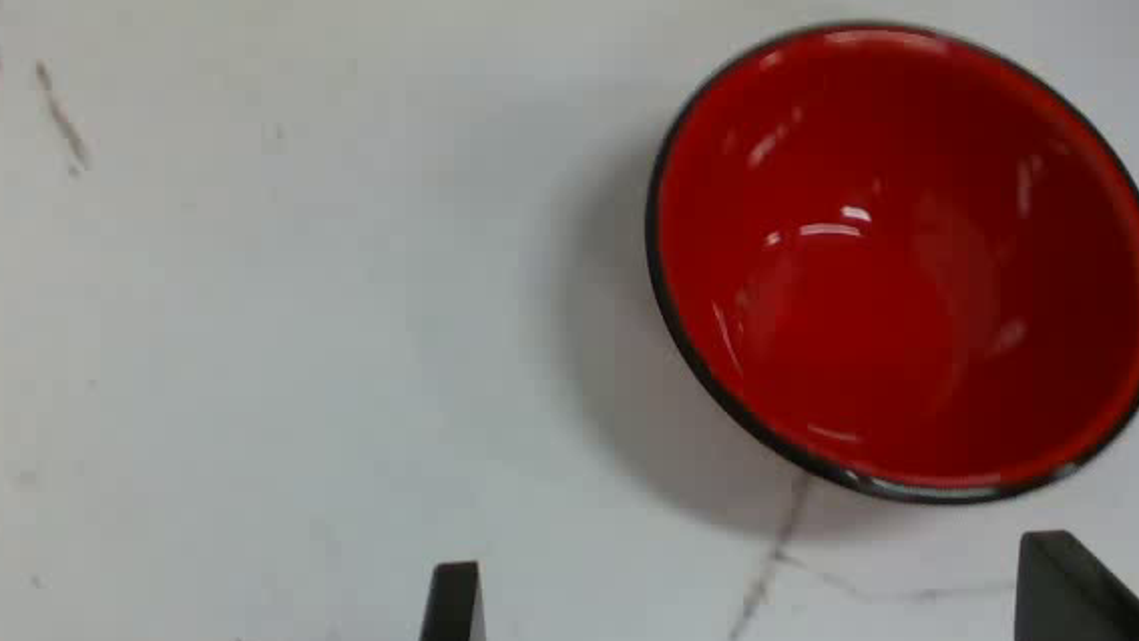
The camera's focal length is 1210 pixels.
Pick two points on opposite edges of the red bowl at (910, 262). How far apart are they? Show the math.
Physical size ≈ 15.5 cm
Edge pixels: (716, 75), (1095, 455)
Apparent size = √((1095 - 716)² + (455 - 75)²) = 537 px
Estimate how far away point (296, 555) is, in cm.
36.8
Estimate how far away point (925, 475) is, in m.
0.359
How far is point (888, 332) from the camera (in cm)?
40.6
